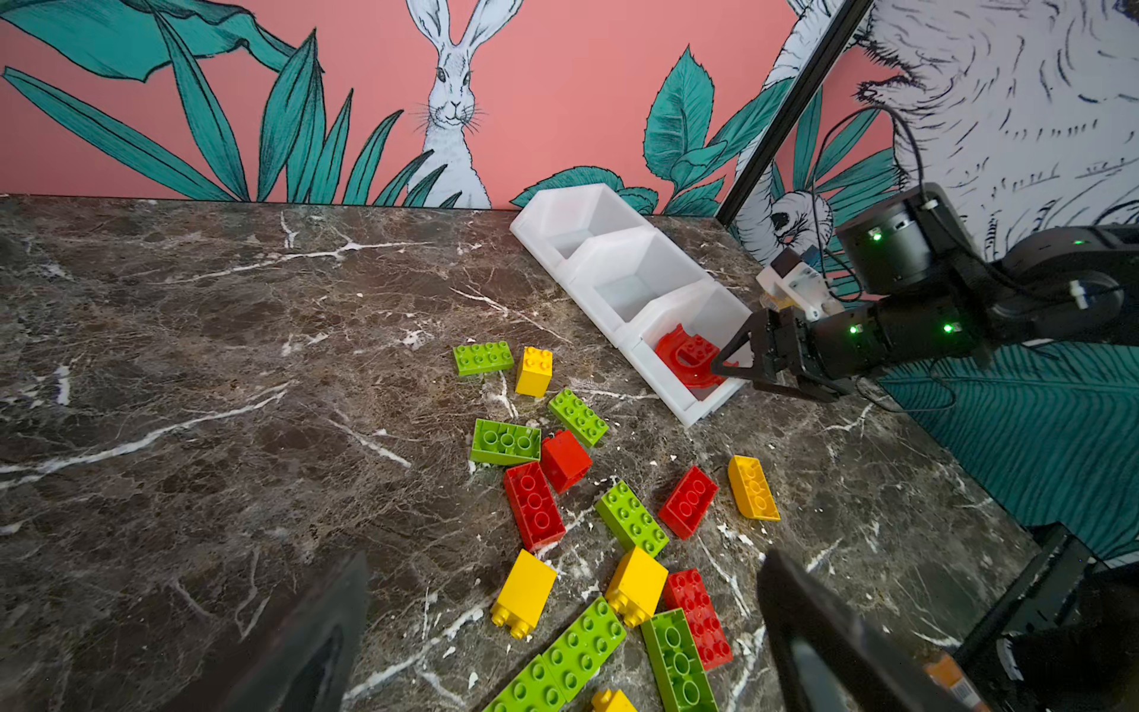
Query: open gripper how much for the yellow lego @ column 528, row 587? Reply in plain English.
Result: Looks like 0.032 metres.
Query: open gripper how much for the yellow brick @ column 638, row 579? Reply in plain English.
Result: Looks like 0.039 metres.
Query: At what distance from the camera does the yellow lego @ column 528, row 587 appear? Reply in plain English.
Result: Roughly 0.293 metres.
